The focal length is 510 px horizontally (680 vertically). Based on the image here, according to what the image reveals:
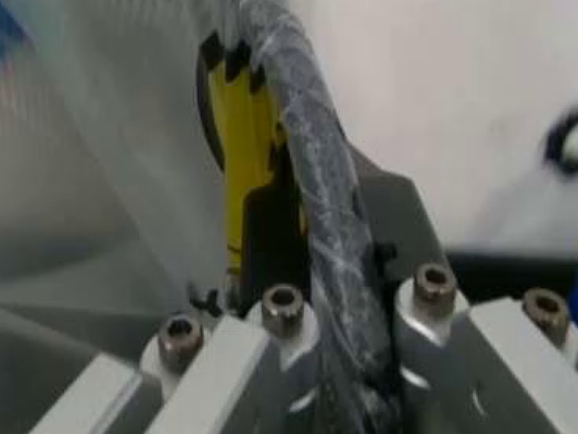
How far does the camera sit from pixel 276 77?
0.352ft

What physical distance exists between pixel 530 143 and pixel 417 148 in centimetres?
9.1

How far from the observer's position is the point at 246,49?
0.117 m

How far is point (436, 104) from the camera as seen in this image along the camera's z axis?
41.0cm

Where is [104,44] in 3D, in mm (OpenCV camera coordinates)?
(-61, -43, 163)

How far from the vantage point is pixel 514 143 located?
0.426 m

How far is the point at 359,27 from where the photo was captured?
38.1 cm

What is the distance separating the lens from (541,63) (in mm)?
394

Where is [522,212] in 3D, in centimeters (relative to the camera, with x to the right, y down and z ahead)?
(20.6, -0.4, 46.0)

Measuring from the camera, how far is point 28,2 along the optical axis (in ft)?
0.510

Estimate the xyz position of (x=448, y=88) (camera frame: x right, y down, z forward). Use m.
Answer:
(0.126, -0.076, 0.404)

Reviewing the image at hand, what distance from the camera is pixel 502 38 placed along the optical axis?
0.385 m

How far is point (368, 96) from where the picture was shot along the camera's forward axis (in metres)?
0.408

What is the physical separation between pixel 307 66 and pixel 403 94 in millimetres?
315
